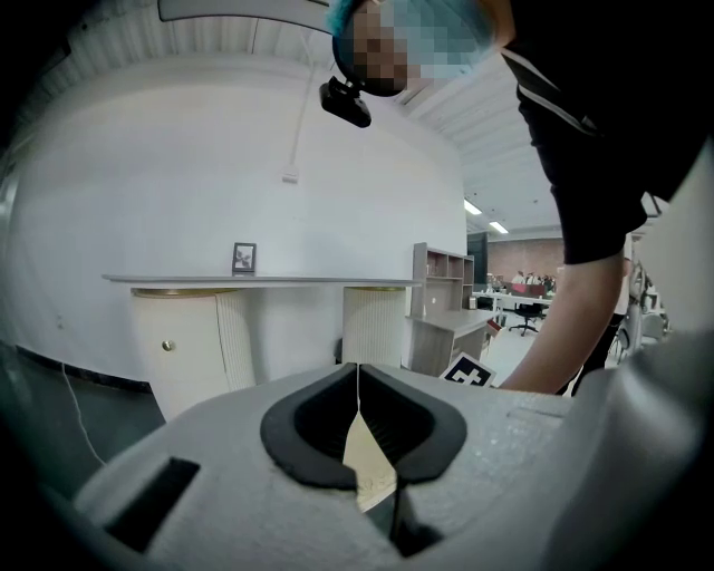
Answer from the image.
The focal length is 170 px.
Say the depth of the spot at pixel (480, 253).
1.96m.
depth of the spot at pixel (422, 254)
1.29m.
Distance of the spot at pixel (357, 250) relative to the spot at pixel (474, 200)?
3.86m.
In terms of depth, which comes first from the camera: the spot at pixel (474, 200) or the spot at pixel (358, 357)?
The spot at pixel (358, 357).
